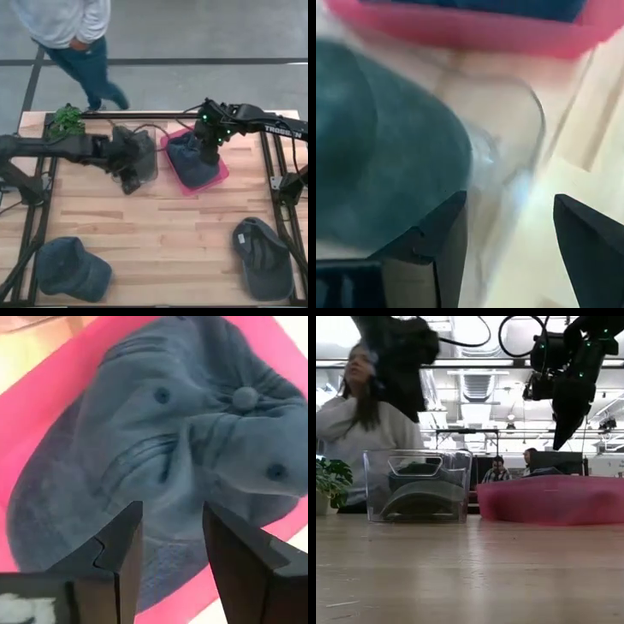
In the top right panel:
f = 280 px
The dark hat located at 317,163 appears at a camera distance of seventeen centimetres.
Point 619,166 appears at a camera distance of twenty-seven centimetres.
Point 466,20 appears at a camera distance of twenty-three centimetres.
